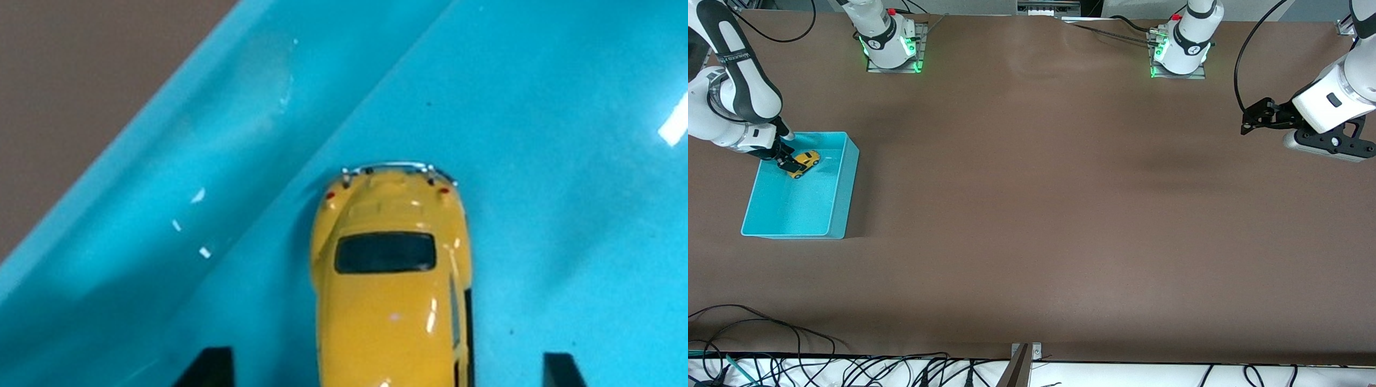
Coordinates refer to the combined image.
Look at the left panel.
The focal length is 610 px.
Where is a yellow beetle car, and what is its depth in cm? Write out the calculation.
Pixel: (395, 307)
Opposite edges: (317, 349), (471, 344)
Size in the image = √((471 − 317)² + (349 − 344)²) = 154 px
Physical size ≈ 4.0 cm
Depth = focal length × physical size ÷ size in the image = 610 × 4.0 ÷ 154 = 15.8 cm
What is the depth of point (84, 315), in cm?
12.2
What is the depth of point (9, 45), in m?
0.190
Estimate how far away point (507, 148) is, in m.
0.190
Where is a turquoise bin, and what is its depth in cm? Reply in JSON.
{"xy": [680, 276], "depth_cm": 19.0}
